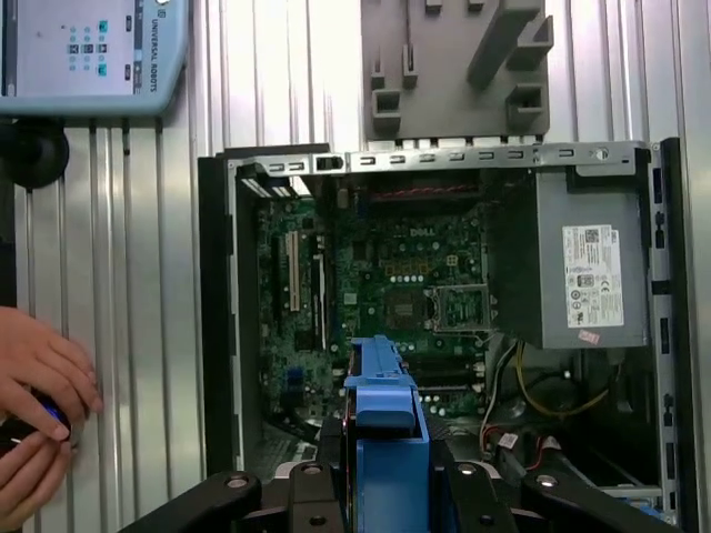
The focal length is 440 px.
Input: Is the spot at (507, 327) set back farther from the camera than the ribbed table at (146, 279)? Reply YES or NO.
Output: NO
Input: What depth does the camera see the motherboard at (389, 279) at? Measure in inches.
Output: Looks like 19 in.
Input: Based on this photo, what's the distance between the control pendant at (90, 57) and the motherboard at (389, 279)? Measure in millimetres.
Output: That's roughly 415 mm.
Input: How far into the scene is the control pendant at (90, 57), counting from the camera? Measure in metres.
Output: I'd say 0.49 m.
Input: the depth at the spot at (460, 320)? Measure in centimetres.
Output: Its depth is about 47 cm.
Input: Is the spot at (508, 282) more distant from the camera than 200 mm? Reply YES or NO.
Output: YES
